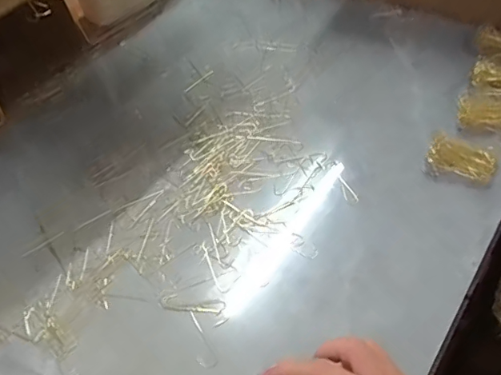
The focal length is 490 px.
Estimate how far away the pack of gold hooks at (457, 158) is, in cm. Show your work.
Edge pixels: (428, 149), (495, 172)
True span ≈ 7.6 cm
Span in the image = sqrt((495 - 428)^2 + (172 - 149)^2) = 71 px
Depth = focal length * true span / span in the image = 490 * 7.6 / 71 = 52.5 cm
